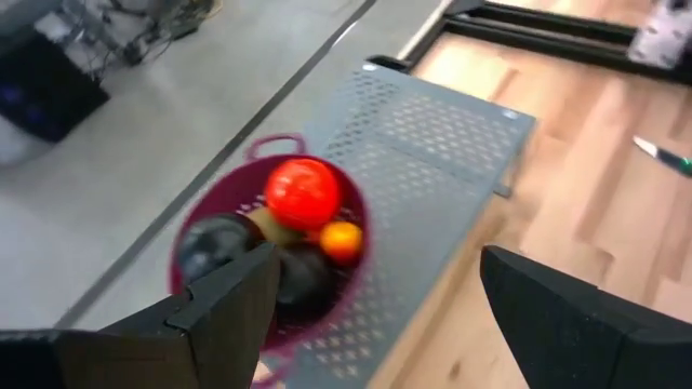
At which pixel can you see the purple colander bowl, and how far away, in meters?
[353, 283], 0.224 meters

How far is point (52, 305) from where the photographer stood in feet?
5.299

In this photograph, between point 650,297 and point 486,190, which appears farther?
point 650,297

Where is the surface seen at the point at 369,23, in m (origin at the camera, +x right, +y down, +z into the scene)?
(0.120, -1.044, 2.082)

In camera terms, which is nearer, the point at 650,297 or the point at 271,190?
the point at 271,190

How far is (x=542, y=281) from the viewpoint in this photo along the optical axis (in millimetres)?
78

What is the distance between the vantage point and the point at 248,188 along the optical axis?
0.292 meters

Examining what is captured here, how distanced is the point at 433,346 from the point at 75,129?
2791 millimetres

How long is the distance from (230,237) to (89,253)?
1.972 m

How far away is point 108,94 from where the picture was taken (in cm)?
239.8

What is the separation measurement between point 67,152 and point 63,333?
2807 millimetres

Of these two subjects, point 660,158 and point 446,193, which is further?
point 660,158

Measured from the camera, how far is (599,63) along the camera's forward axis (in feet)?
1.666

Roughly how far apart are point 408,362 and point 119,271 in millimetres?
1697

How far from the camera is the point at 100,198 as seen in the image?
6.284ft

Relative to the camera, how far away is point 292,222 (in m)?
0.245

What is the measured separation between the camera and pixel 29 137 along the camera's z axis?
2.378m

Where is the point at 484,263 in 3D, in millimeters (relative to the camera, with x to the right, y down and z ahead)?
(41, 20, 105)
